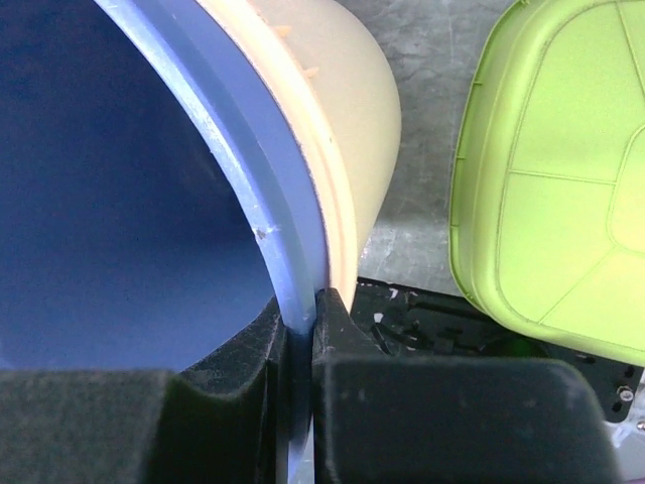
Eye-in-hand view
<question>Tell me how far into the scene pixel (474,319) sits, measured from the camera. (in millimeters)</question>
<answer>396 mm</answer>
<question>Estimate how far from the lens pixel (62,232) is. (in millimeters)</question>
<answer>245 mm</answer>
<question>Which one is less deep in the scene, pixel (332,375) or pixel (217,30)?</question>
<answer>pixel (332,375)</answer>
